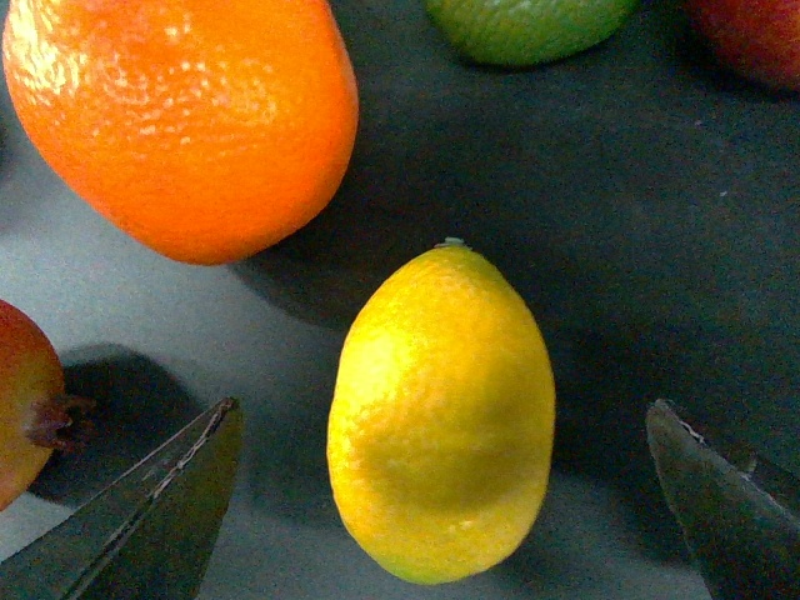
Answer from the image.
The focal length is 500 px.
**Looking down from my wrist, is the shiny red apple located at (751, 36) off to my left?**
no

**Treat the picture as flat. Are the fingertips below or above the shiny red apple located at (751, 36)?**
below

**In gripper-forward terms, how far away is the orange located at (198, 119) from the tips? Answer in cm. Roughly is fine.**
3 centimetres

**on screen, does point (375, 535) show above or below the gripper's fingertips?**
below

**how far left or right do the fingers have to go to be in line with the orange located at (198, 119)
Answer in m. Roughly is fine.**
0.05 metres left

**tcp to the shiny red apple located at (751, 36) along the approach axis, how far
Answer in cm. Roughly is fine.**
8 centimetres

